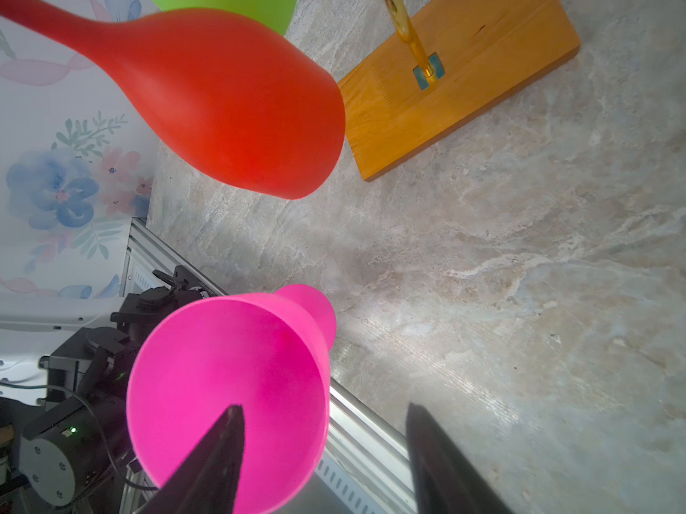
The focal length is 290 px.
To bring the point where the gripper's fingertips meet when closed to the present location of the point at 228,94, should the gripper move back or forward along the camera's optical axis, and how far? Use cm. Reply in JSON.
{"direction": "forward", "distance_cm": 2.4}

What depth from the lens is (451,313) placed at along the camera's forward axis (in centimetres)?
32.6

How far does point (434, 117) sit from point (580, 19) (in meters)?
0.131

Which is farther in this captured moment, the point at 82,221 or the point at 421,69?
the point at 82,221

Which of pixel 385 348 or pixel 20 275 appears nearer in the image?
pixel 385 348

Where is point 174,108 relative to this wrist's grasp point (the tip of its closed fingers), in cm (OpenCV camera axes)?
(-6.1, -10.7, 1.8)

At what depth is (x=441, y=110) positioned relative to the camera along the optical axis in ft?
0.987

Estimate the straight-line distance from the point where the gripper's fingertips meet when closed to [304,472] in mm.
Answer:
41

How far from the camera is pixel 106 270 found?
65.4 cm

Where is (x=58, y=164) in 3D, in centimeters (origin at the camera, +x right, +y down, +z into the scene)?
(-53.5, -16.5, 50.6)

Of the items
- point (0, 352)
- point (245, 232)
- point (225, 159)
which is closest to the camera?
point (225, 159)

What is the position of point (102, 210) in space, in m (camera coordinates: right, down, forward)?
(-0.528, -0.097, 0.596)

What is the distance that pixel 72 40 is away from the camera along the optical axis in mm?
88

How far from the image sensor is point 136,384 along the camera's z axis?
0.399 feet

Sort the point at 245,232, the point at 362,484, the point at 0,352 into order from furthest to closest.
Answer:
the point at 245,232
the point at 362,484
the point at 0,352

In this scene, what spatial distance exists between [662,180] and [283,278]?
405mm

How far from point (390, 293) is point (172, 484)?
0.315 m

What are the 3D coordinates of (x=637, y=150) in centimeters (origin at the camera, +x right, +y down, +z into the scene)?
(23.8, -8.1, 25.2)

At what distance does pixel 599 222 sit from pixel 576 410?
161 millimetres

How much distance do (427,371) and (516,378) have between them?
0.086 meters

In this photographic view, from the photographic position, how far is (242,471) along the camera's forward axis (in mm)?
70

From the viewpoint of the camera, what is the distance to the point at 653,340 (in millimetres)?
253

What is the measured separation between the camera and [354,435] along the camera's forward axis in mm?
390

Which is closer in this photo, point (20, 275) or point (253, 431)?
point (253, 431)

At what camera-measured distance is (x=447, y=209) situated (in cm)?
32.3

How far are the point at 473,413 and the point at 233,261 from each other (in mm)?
402

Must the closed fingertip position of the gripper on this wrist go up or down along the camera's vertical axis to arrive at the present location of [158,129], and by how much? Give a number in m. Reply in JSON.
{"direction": "up", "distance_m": 0.103}
